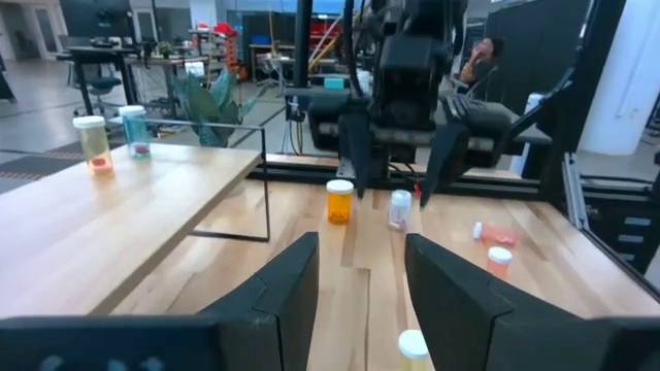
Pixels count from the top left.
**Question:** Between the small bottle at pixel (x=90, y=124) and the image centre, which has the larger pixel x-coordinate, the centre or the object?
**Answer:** The centre

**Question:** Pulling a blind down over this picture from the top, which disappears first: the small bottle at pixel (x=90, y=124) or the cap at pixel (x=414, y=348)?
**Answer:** The small bottle

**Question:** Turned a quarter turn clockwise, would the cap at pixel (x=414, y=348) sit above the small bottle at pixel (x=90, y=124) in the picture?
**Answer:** No

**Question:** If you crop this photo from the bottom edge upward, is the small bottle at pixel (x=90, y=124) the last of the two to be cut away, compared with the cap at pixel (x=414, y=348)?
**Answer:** Yes

